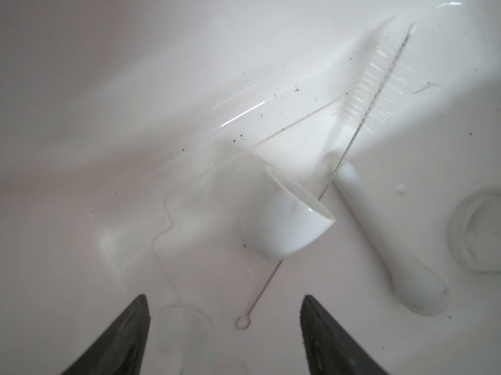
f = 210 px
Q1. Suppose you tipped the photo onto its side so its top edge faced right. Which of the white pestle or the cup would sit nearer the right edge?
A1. the cup

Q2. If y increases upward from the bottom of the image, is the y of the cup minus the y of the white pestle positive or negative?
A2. positive

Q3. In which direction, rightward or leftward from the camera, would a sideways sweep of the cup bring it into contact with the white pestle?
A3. rightward

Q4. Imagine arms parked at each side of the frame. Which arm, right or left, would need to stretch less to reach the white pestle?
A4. right

